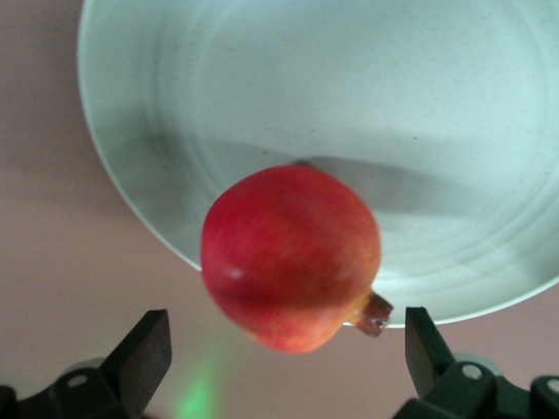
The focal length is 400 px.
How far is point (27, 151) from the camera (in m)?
0.230
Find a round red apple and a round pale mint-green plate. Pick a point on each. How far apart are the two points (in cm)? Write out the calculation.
Round red apple: pixel (291, 257), depth ≈ 16.5 cm
Round pale mint-green plate: pixel (499, 129), depth ≈ 16.3 cm
Difference across the image ≈ 10.0 cm
Depth difference = 16.5 − 16.3 = 0.2 cm
Straight-line distance = √(difference across the image² + depth difference²) = √(10.0² + 0.2²) = 10.0 cm
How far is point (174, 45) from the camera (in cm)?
16.7
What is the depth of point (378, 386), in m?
0.328
